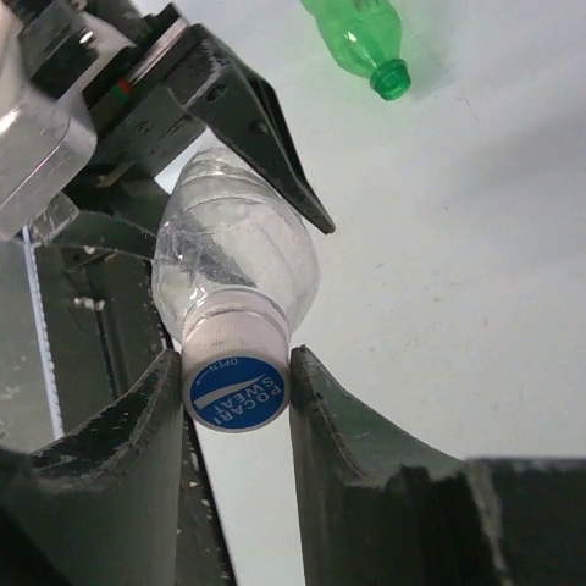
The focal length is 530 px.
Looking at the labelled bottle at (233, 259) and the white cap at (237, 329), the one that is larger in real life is the labelled bottle.
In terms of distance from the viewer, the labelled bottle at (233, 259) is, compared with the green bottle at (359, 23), closer.
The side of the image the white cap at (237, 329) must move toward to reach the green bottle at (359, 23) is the right.
